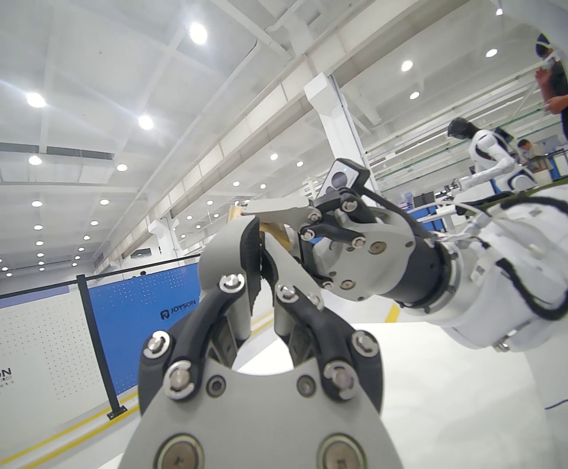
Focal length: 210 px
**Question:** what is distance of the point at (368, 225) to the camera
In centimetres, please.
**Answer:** It's 14.7cm away.

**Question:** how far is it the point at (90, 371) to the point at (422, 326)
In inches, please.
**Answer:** Around 88.2in, point to point.

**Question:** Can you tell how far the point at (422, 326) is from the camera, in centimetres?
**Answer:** Its depth is about 51.2cm.

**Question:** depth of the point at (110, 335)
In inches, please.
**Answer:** Looks like 68.0in.

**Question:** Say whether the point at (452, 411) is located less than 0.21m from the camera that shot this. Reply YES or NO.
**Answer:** NO

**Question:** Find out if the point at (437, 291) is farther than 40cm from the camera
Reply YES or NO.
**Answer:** NO

